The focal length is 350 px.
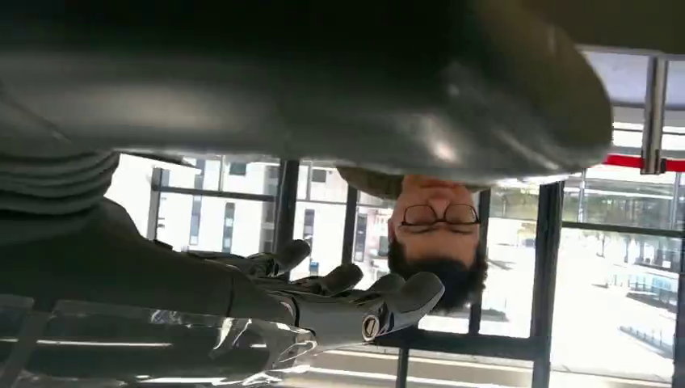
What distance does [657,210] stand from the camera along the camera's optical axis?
2790mm

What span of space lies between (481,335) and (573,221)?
1242 mm

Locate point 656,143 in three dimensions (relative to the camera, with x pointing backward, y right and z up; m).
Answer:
(-1.278, 1.158, 0.195)

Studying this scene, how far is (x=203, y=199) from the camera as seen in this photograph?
132.39 inches

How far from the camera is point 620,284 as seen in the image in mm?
2820

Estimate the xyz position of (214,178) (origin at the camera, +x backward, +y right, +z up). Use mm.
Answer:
(-3363, -1239, 173)

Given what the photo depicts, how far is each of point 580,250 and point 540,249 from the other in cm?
31.4

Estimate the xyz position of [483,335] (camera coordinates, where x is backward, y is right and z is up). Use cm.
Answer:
(-298.2, 120.5, -119.9)

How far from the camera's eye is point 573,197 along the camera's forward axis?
2.924m

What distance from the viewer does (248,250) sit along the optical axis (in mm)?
3330

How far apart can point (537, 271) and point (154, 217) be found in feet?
11.438

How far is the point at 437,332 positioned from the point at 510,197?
1344mm

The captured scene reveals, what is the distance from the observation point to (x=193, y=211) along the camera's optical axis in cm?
337.1

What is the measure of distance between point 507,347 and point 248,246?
8.083 feet

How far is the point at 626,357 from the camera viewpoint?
110.22 inches

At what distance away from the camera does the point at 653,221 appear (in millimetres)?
2794

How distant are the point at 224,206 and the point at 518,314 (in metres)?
2.794

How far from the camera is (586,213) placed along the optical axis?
2.898 metres
